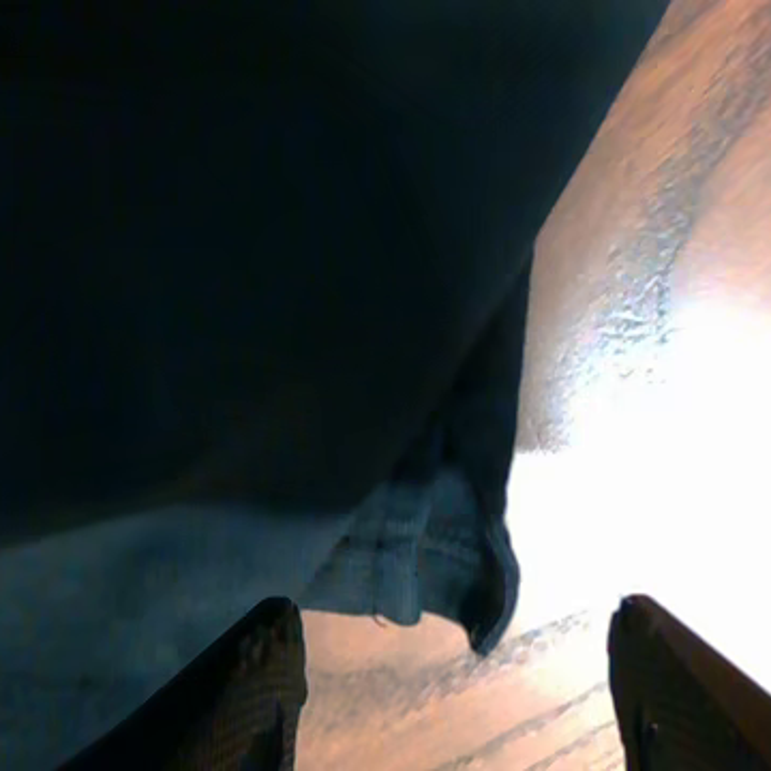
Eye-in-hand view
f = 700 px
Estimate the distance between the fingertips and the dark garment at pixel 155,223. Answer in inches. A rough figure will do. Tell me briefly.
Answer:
Around 3 in to the dark garment at pixel 155,223.
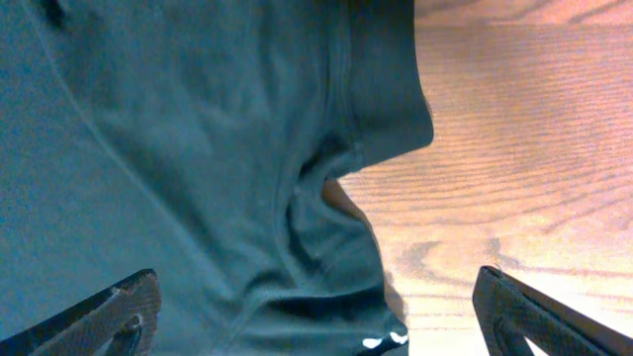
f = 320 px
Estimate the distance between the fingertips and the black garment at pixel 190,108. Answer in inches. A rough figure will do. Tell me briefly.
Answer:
Around 8 in to the black garment.
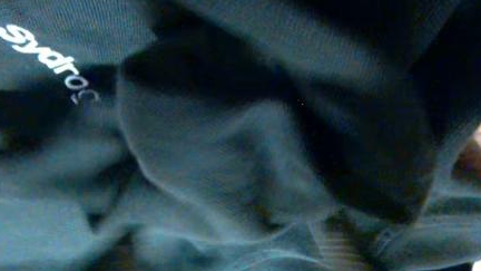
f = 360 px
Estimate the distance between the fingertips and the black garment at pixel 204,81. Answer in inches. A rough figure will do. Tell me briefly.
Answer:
Around 2 in to the black garment at pixel 204,81.
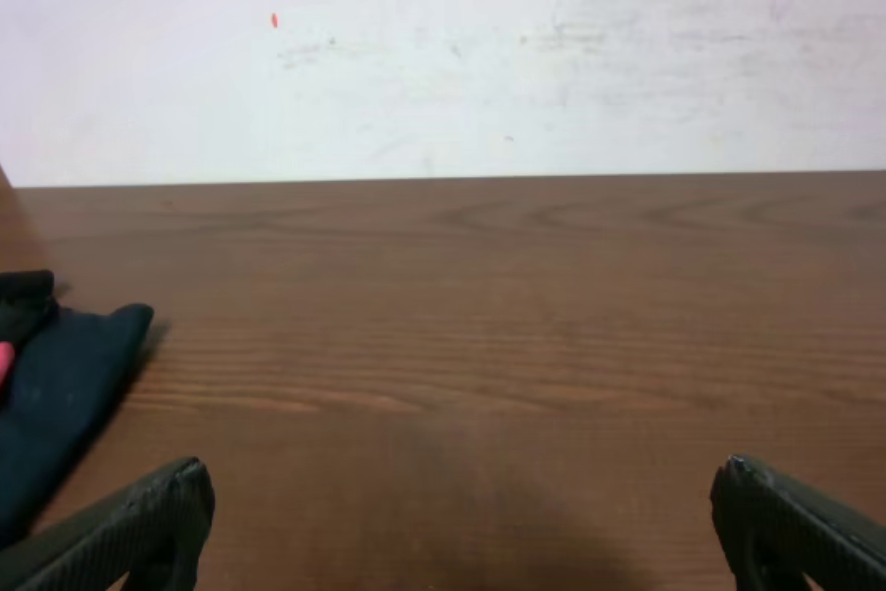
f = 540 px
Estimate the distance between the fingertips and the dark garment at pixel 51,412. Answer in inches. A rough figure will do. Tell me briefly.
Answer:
Around 12 in to the dark garment at pixel 51,412.
